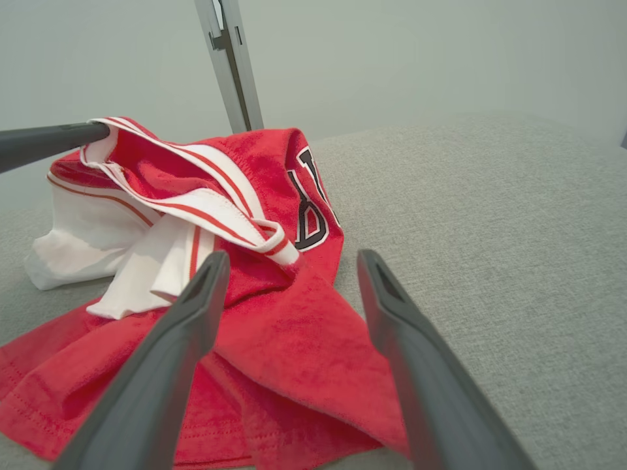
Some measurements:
Question: How far does pixel 599,209 lie from the point of view of this shot, in millimetres?
Answer: 256 millimeters

Question: How far does pixel 53,325 lie from the point of view of this shot, in millimetres?
Answer: 205 millimeters

Question: How far does pixel 232,144 lie from the point of view of this shot, in millimetres?
Answer: 215 millimeters

